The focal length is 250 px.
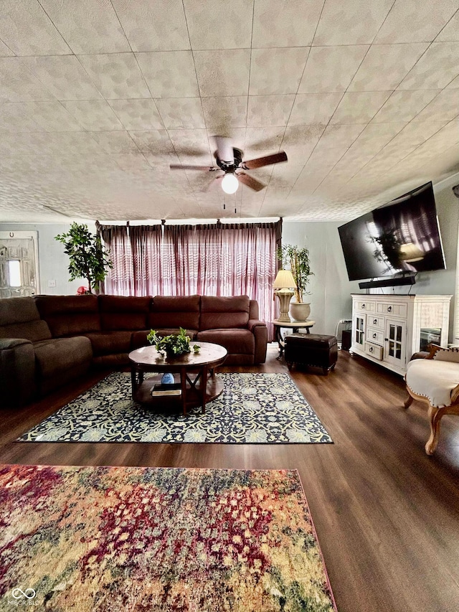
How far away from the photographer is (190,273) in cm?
509

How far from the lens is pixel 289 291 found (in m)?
4.01

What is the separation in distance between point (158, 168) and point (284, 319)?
269 cm

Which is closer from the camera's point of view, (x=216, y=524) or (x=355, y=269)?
(x=216, y=524)

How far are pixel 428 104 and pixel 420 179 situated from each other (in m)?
1.56

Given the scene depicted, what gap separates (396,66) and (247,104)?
36.1 inches

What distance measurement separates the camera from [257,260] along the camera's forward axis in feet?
16.4

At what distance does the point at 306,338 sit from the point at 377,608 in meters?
2.63

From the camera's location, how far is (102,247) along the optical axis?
4535mm

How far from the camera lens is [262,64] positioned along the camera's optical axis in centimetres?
148

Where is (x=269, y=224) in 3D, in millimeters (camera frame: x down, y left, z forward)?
(-1579, -775, 4922)

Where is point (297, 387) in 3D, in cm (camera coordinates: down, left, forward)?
(90, -76, 282)

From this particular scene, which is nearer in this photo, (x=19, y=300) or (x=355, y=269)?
(x=19, y=300)

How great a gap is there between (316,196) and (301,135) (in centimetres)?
160

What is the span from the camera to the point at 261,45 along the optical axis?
137 centimetres

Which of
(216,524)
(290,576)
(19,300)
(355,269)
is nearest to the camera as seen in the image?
(290,576)

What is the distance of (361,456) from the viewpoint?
5.40ft

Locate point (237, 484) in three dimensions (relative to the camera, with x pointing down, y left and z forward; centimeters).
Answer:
(99, -5, 140)

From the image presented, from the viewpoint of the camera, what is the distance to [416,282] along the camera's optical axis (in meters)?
3.46

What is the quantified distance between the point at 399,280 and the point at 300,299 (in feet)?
5.05

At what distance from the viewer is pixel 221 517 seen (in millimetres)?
1192

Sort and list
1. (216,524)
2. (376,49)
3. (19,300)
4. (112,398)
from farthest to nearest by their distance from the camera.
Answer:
1. (19,300)
2. (112,398)
3. (376,49)
4. (216,524)
